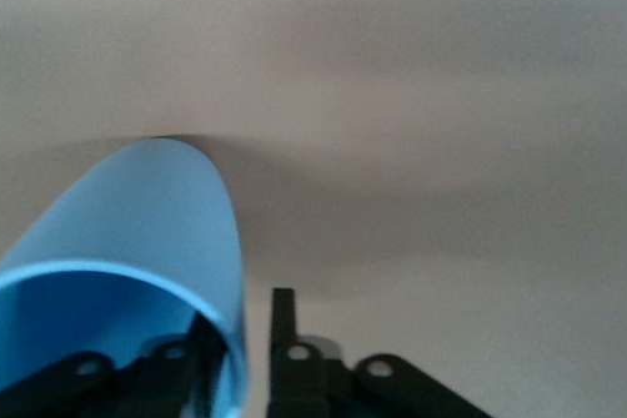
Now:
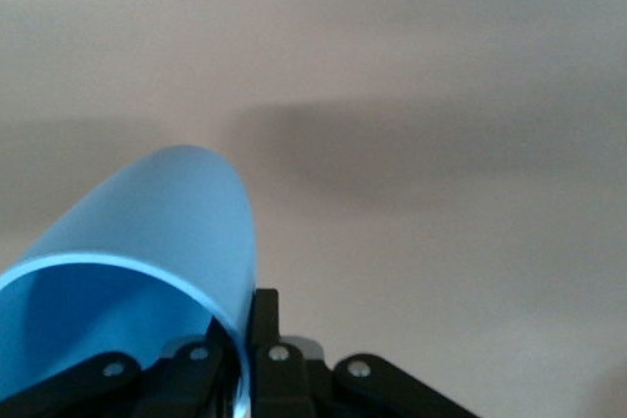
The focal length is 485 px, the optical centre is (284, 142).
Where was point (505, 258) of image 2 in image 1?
[540, 324]
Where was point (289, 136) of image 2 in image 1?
[228, 135]
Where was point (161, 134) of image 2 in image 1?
[41, 124]
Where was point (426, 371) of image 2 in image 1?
out of view
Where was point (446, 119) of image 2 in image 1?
[463, 118]
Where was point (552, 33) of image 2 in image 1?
out of view
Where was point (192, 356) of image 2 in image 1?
on the gripper
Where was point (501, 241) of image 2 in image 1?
[536, 300]
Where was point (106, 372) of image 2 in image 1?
on the gripper
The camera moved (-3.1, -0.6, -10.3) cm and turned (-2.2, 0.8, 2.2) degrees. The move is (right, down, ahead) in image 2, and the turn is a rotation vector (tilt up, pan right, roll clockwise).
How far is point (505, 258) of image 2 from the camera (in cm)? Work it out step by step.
Same point in image 1: (540, 324)
Lens distortion: small
Corrected for the turn = (540, 324) rotated by (2.2, -0.8, -2.2) degrees = (534, 292)
Shift in y = 292 − 258 = 34 px
Pixels from centre = 292 − 142 = 150 px
Depth = (focal length × move down − pixels from centre × move ahead) / shift = (485 × (-0.6) − 150 × (-10.3)) / 34 = (-291 − (-1545)) / 34 = 1254 / 34 = 36.9 cm
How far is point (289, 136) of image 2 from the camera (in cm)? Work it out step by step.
Same point in image 1: (228, 135)
Lens distortion: small
Corrected for the turn = (228, 135) rotated by (2.2, -0.8, -2.2) degrees = (220, 119)
Shift in x = 220 − 289 = -69 px
Pixels from centre = 220 − 284 = -64 px
Depth = (focal length × move right − pixels from centre × move ahead) / shift = (485 × (-3.1) − (-64) × (-10.3)) / (-69) = (-1503.5 − 659.2) / (-69) = -2162.7 / (-69) = 31.3 cm
